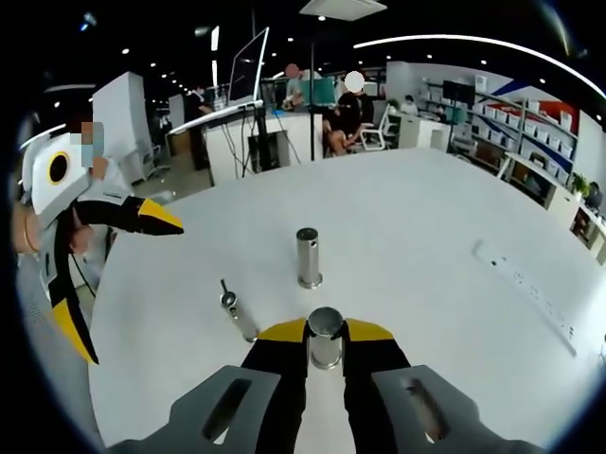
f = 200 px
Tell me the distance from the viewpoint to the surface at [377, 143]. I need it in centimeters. 211.4
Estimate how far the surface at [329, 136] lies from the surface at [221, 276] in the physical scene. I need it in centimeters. 208.5
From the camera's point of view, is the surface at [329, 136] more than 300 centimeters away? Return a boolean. False
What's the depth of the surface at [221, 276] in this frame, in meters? 0.216
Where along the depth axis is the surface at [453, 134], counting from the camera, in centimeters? 276.8
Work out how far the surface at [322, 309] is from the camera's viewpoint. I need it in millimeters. 115
